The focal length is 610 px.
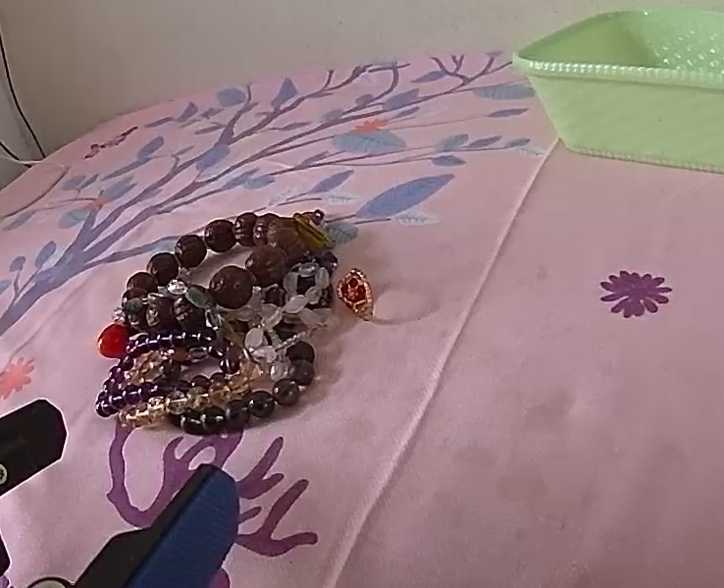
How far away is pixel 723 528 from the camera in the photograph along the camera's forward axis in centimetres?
12.2

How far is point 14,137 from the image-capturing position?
0.742m

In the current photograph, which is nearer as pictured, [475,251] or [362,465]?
[362,465]

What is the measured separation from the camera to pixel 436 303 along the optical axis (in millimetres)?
229

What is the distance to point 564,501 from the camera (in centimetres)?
14.6

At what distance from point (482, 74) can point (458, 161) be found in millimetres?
180

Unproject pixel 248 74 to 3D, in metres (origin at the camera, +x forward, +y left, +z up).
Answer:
(0.585, 0.123, 0.222)

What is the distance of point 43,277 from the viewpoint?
37.1 cm

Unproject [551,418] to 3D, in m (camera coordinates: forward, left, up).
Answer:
(0.169, -0.055, -0.037)

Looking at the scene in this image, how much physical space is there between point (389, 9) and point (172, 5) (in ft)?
0.807

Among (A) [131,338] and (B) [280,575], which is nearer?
(B) [280,575]

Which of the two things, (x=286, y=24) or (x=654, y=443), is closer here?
(x=654, y=443)

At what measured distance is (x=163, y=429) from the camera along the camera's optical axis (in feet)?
0.713

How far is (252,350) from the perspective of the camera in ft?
0.725

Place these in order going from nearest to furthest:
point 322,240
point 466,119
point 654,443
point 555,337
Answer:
point 654,443 → point 555,337 → point 322,240 → point 466,119

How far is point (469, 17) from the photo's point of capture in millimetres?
463

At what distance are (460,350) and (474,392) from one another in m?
0.021

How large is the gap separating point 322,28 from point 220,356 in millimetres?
397

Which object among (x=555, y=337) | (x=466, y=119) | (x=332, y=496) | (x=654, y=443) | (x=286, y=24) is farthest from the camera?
(x=286, y=24)

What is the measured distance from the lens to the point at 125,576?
0.252 ft

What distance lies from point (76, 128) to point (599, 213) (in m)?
0.709

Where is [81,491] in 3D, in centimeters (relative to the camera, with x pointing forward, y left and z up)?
(20.3, 10.9, -7.2)

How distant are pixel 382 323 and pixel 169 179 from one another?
0.286 meters
